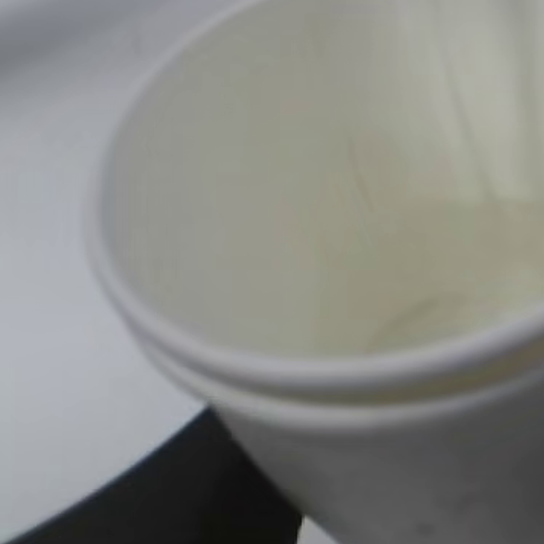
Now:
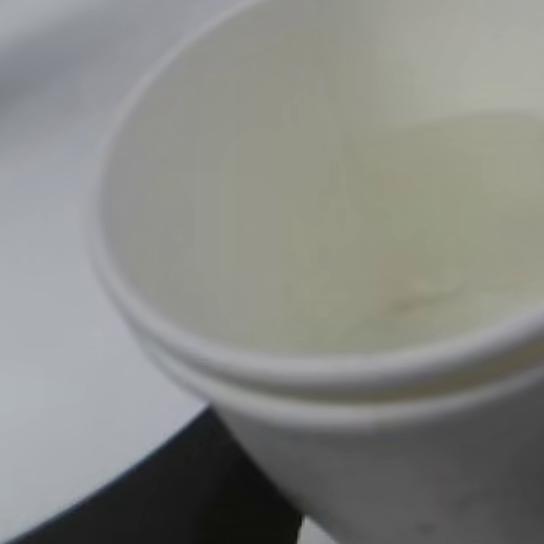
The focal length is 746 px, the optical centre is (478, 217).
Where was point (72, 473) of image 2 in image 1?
[128, 406]
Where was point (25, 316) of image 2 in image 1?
[85, 250]
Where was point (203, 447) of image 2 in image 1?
on the gripper
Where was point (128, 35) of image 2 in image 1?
out of view
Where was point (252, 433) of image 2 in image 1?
on the gripper
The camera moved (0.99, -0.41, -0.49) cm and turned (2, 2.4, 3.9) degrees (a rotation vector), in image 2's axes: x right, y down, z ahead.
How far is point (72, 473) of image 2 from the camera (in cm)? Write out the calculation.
Match in image 1: (128, 406)
Lens distortion: small
Without the rotation = (128, 406) rotated by (-2, -2.4, -3.9) degrees = (100, 463)
Parallax in x = 100 − 72 = 28 px
Pixels from centre = 100 − 478 = -378 px
Depth = (focal length × move right − pixels from centre × move ahead) ÷ parallax = (746 × 0.99 − (-378) × (-0.49)) ÷ 28 = (738.54 − 185.22) ÷ 28 = 553.32 ÷ 28 = 19.8 cm
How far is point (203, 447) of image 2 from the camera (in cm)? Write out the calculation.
Match in image 1: it moves with the camera, so can't triangulate
Estimated depth ≈ 8.4 cm
